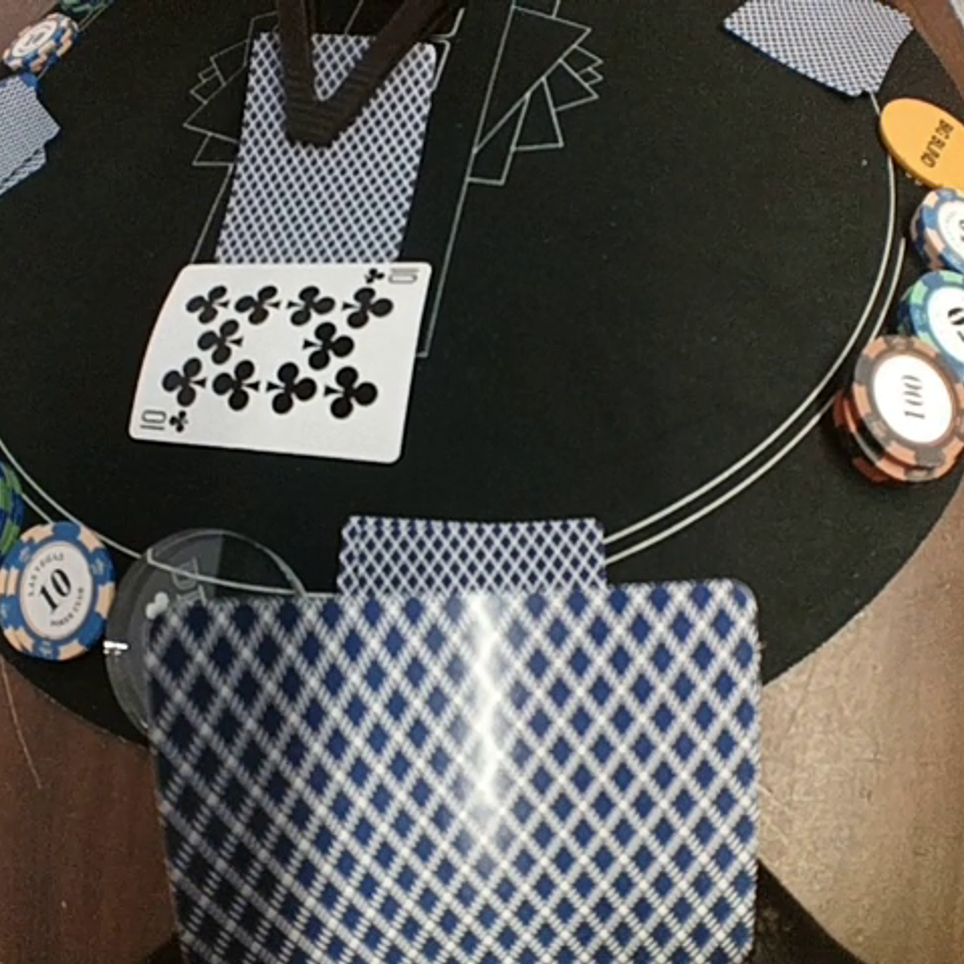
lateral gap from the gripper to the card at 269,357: left by 7cm
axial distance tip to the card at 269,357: 12cm
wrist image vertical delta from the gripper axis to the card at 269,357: up by 5cm
